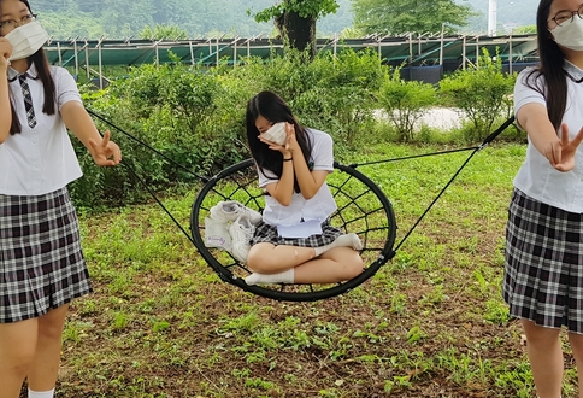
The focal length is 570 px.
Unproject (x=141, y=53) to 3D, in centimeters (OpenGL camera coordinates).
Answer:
(-341, 330, -1278)

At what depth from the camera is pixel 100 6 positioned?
42.0 meters

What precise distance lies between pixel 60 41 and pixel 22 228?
39.2 feet

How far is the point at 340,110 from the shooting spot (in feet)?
23.0

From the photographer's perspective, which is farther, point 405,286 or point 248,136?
point 405,286

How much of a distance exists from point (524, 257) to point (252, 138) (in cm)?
118

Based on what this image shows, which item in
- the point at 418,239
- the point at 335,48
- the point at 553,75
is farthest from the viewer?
the point at 335,48

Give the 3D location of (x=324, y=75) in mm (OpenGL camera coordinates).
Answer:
(416, 1554, -7051)

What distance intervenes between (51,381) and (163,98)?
13.3ft

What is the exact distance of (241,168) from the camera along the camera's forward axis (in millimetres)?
2496

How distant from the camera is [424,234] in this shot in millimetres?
4175

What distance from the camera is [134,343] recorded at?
9.06 ft

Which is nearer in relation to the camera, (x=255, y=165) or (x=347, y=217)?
(x=255, y=165)

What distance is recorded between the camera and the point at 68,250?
5.84ft

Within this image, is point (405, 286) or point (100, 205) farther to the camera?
point (100, 205)

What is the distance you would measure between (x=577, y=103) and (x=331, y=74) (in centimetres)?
578

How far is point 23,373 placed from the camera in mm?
1721

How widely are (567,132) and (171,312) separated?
2346 mm

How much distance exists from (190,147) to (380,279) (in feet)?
9.11

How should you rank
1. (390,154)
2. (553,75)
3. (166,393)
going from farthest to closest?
(390,154)
(166,393)
(553,75)

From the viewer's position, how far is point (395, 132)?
7.92 meters

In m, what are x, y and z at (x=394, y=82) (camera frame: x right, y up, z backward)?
(1.42, 1.61, -7.75)

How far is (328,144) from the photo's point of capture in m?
2.33
